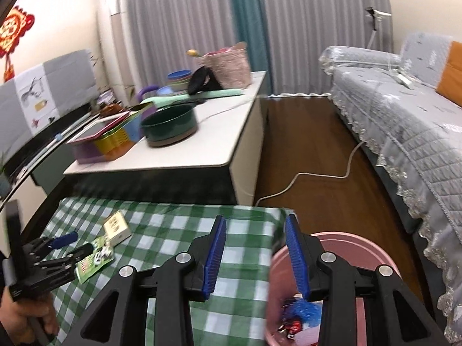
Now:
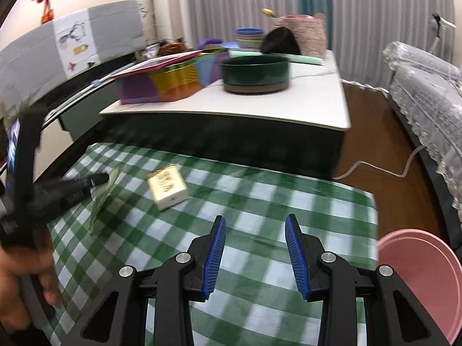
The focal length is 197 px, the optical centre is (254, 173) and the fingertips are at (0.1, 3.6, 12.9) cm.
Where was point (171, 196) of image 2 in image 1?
[118, 234]
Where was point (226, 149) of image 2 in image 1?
[157, 192]
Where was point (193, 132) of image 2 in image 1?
[133, 182]
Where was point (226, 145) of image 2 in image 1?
[158, 188]
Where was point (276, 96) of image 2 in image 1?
[188, 142]
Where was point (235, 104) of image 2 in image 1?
[155, 157]
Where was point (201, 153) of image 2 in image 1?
[140, 197]
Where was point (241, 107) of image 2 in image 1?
[160, 160]
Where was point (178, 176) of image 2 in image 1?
[122, 219]
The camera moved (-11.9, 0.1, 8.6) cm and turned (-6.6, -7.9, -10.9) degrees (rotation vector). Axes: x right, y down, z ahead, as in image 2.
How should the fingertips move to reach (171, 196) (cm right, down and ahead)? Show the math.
In image 1: (118, 234)
Lens distortion: too large to triangulate
Estimated depth: about 27.1 cm
Right of the camera: about -12.4 cm
Down from the camera: about 3.3 cm
Offset = (right, down, depth) - fingertips = (-12.4, 3.3, 27.1) - (0.1, 3.6, 12.9) = (-12.5, -0.3, 14.2) cm
Between the fingers? no
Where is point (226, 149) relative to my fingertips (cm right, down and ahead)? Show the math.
In image 1: (157, 192)
Lens distortion: too large to triangulate
Estimated depth: about 33.2 cm
Right of the camera: about -4.9 cm
Down from the camera: about -4.2 cm
Offset = (right, down, depth) - fingertips = (-4.9, -4.2, 33.2) - (0.1, 3.6, 12.9) = (-5.0, -7.8, 20.3) cm
Between the fingers? no
